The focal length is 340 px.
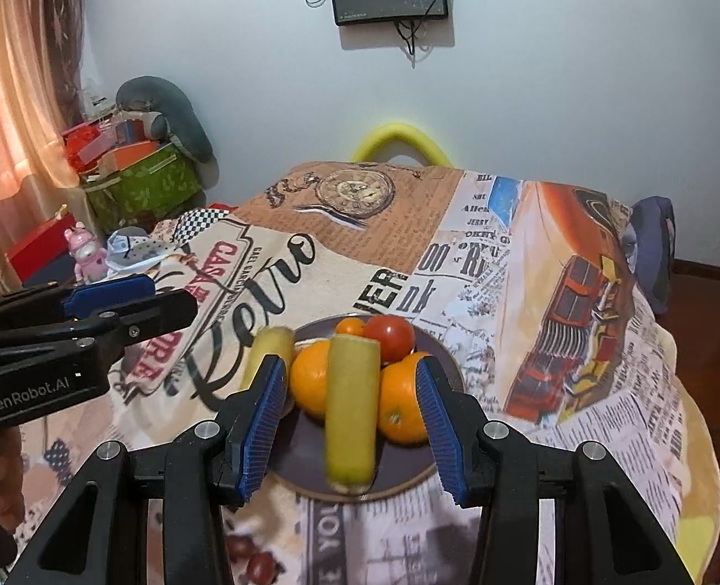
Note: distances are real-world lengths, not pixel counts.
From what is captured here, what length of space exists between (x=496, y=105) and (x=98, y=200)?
1.73 m

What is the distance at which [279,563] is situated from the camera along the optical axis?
0.18 meters

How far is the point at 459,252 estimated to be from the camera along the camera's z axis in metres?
0.43

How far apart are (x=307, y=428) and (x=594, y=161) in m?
1.35

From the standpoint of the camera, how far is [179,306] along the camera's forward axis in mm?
142

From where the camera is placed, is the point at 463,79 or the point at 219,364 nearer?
the point at 219,364

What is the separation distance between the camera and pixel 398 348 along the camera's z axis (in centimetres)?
29.1

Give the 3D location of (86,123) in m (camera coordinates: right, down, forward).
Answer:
(-1.435, -0.882, 1.202)

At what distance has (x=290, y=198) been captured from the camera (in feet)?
1.77

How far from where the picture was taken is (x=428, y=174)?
590 millimetres

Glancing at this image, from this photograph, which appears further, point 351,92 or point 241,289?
point 351,92

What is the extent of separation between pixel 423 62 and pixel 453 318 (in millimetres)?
1059

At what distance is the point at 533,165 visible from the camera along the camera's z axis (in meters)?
1.12

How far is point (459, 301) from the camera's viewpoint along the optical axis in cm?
37.4

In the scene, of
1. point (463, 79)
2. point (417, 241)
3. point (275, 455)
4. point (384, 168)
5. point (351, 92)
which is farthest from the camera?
point (351, 92)

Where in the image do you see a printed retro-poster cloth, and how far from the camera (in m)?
[469,270], 0.403 m

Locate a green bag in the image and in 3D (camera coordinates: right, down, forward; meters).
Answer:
[136,181], at (-0.932, -0.460, 1.159)

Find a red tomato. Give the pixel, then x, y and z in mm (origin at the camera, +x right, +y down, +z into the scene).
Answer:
[389, 334], at (26, 36, 294)

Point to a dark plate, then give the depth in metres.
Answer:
(302, 455), 0.253 metres

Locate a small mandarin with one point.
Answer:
[349, 325]

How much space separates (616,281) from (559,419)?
238 millimetres

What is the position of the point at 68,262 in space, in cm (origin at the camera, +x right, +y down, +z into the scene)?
(-86.5, -8.1, 74.4)
